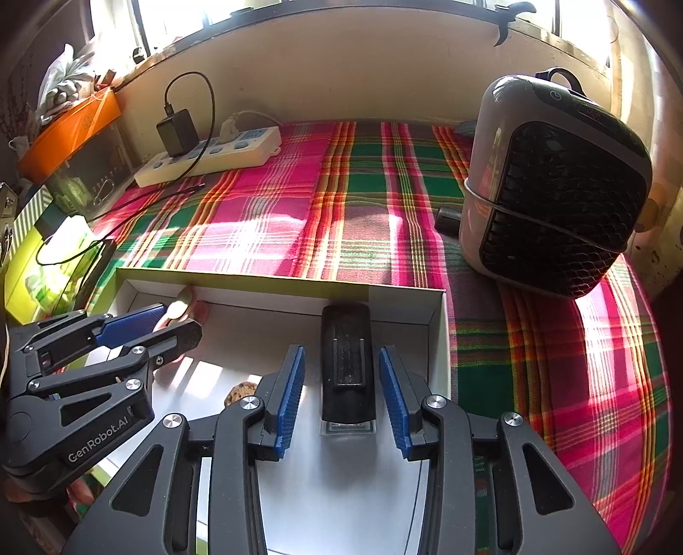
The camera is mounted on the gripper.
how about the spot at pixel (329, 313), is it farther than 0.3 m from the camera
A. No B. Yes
A
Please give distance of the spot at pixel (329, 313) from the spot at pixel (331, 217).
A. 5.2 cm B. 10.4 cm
B
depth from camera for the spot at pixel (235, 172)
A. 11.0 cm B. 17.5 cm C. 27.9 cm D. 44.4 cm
C
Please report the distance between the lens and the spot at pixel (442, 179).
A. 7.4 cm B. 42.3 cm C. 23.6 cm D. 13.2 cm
C
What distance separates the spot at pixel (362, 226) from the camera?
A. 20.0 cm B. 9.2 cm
A
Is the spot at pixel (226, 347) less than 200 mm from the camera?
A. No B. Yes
B
